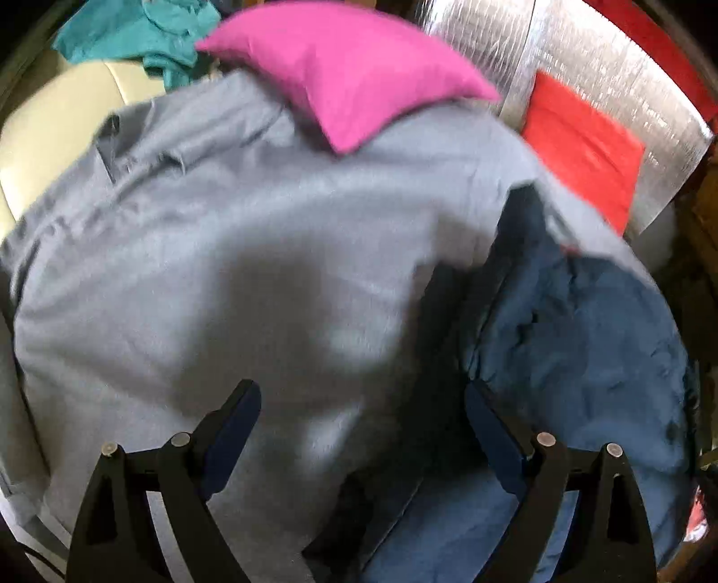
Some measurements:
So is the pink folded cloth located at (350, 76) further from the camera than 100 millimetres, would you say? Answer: Yep.
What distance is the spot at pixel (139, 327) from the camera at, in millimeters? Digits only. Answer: 150
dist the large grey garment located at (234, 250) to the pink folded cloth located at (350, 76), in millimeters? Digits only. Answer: 213
